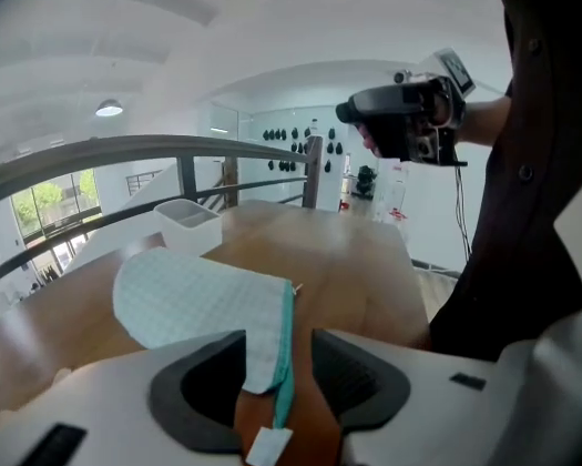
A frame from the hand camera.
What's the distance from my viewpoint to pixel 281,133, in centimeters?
Around 386.1 centimeters.

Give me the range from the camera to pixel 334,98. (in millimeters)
Around 2942 millimeters.

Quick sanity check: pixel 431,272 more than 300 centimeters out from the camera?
No.

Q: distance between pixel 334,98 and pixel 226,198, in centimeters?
Around 297.1 centimeters.

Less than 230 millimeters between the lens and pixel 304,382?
Yes.

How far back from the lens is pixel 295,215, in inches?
Around 23.5 inches.

